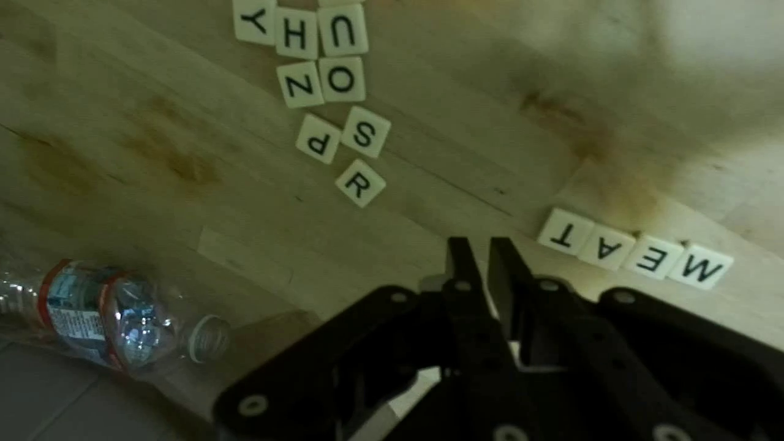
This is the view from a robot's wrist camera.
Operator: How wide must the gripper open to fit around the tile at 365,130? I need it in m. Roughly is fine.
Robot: 0.02 metres.
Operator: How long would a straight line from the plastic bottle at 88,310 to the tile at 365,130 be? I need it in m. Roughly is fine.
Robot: 0.19 metres.
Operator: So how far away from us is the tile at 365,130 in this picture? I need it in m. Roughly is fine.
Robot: 0.20 metres.
